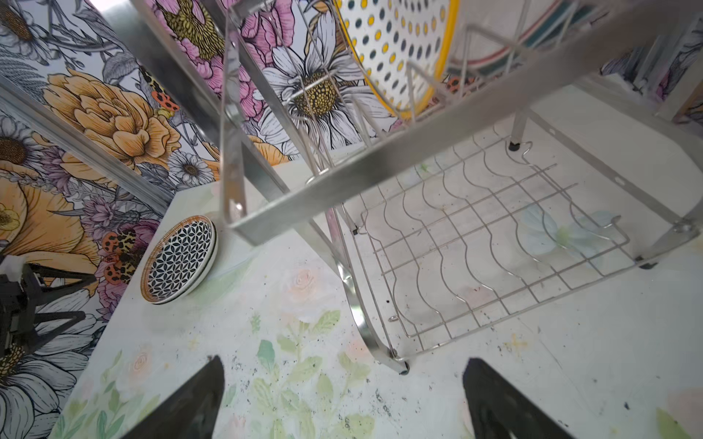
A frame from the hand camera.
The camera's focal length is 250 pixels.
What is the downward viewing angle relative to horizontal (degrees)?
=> 50 deg
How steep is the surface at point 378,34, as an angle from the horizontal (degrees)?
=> 46 deg
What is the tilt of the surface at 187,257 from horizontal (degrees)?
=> 1 deg
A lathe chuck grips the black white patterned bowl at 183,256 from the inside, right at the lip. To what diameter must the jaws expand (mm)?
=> 193 millimetres
